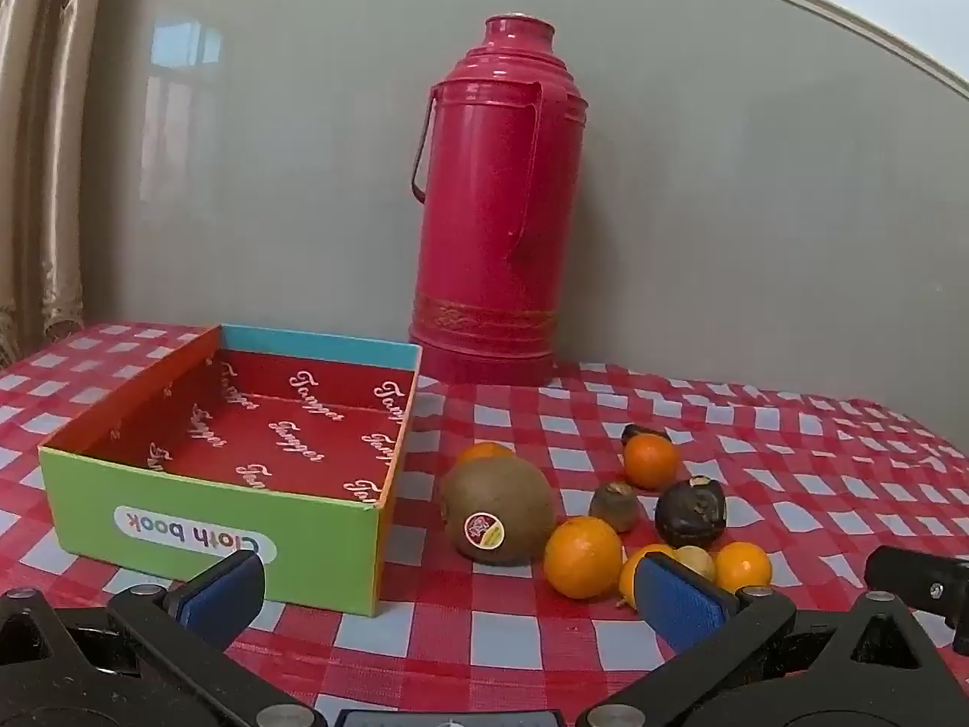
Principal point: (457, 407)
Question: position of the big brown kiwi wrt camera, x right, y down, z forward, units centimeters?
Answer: (2.3, 4.0, 27.1)

